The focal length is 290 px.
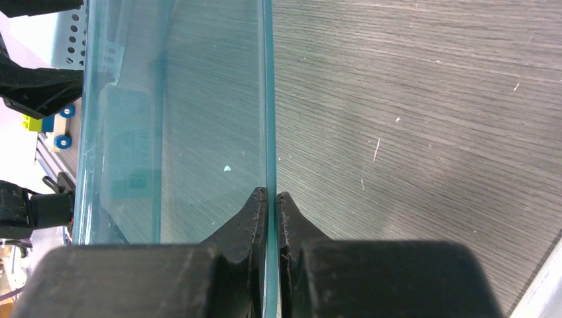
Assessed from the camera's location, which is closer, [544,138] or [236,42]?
[544,138]

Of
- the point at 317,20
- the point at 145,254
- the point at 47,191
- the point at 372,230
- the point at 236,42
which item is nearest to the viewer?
the point at 145,254

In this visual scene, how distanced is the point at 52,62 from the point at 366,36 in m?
0.420

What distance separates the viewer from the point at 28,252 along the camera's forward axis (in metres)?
0.770

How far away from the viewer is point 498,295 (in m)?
0.159

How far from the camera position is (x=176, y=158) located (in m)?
0.338

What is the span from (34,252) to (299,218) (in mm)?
931

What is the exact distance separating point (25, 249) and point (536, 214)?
1.052 metres

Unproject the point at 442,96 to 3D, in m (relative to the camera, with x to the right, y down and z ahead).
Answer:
(0.101, -0.041, 0.175)

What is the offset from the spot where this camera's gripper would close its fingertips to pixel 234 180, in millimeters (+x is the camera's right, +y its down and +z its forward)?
(-39, 0, 132)

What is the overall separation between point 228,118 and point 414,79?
0.572 feet

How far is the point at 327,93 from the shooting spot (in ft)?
0.734

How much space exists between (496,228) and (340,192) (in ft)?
0.314

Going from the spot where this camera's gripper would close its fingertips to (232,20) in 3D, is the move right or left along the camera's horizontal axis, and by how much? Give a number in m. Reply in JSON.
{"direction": "left", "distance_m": 0.042}

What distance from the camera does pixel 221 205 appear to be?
29.3 cm

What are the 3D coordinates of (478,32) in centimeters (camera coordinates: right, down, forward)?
(11.6, -7.5, 16.4)

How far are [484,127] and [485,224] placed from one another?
0.055 meters

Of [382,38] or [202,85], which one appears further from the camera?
[202,85]

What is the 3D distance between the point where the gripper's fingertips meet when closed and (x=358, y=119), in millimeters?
99

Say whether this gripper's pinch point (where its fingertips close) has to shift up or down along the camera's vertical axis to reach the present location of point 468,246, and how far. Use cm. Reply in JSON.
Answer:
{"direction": "down", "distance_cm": 3.1}

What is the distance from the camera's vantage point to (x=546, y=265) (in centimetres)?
14.6

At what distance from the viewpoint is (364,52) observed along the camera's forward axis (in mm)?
205

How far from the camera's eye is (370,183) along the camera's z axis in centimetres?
20.3

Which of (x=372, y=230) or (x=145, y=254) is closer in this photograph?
(x=145, y=254)

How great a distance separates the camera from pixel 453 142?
0.172 meters

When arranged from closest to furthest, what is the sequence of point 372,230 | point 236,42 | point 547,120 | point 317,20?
1. point 547,120
2. point 372,230
3. point 317,20
4. point 236,42

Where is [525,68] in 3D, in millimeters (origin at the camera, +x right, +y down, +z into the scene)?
(132, -50, 151)
